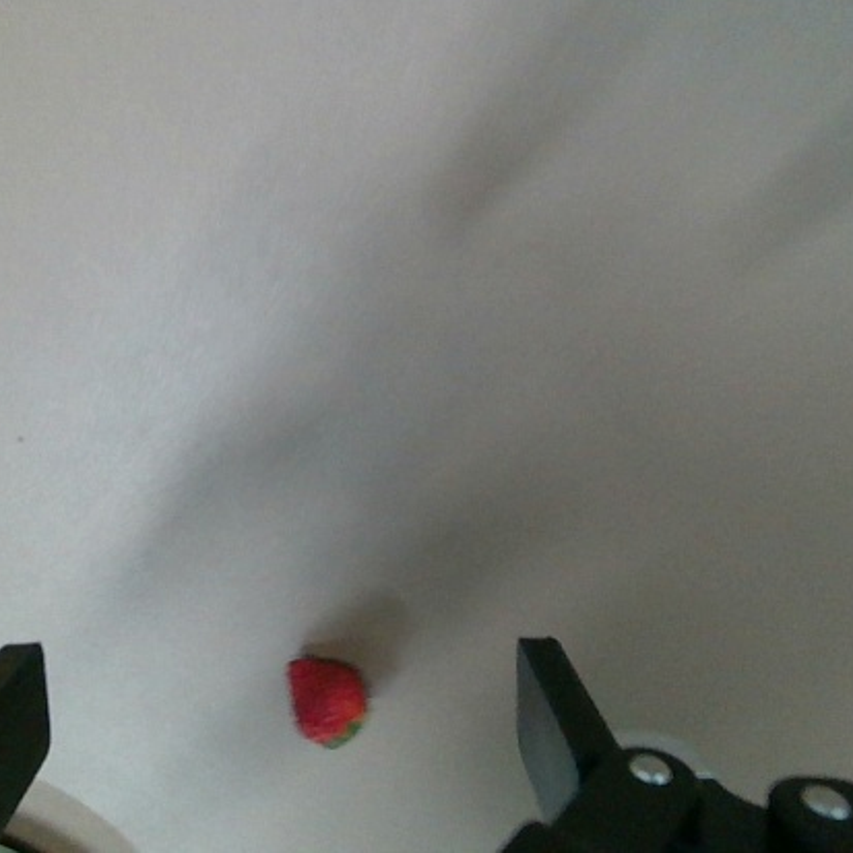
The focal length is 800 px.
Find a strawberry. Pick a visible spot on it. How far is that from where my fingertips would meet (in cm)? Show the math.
Where the fingertips would meet: pixel (283, 651), depth ≈ 16.4 cm
Strawberry: pixel (327, 701), depth ≈ 32.8 cm
Forward = object depth - fingertip depth = 32.8 - 16.4 = 16.4 cm
Right of the fingertips ≈ 0.7 cm
Down from the fingertips ≈ 8.1 cm
Total distance = √(forward² + right² + down²) = √(16.4² + 0.7² + 8.1²) = 18.3 cm
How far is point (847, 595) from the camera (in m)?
0.27
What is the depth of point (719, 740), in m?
0.31
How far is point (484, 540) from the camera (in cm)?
29.6
